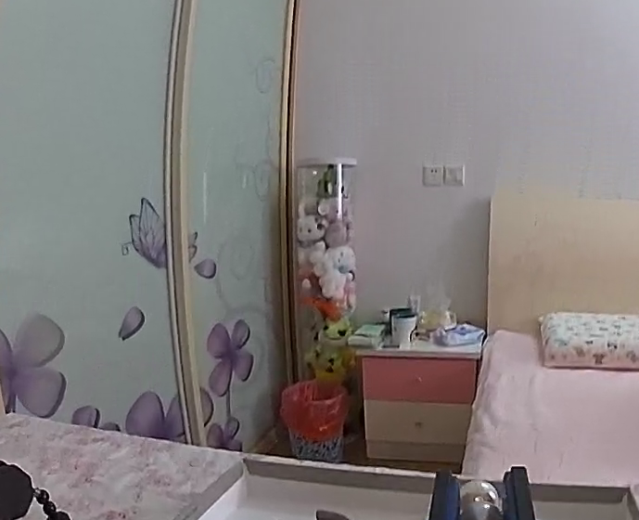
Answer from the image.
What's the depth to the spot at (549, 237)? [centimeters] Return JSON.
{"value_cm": 212}
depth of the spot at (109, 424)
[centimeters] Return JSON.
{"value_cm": 143}
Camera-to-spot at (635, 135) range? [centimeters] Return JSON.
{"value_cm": 204}
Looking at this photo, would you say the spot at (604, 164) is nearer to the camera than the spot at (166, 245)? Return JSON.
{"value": false}
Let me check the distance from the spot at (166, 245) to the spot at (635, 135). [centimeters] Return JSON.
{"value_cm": 182}
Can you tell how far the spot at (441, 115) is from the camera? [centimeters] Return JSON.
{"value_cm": 231}
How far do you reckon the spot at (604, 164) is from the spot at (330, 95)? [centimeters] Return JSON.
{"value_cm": 120}
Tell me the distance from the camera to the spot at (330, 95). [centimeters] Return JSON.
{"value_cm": 247}
